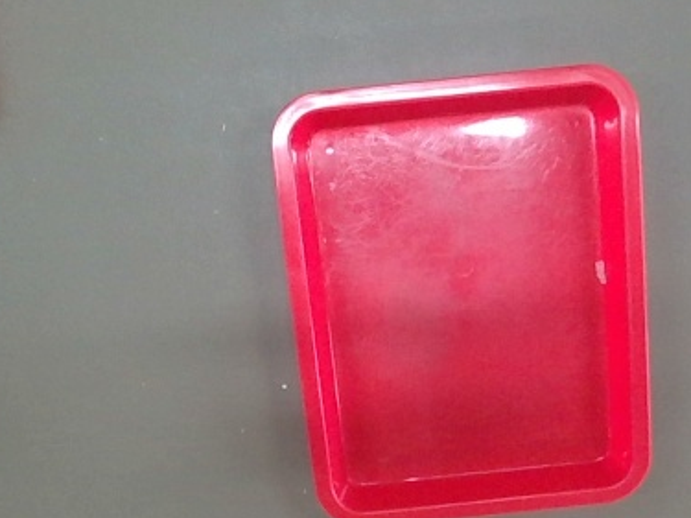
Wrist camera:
**Question:** Measure the width of the red tray at (465, 212) from the image. A rough figure will do.
**Answer:** 26 centimetres

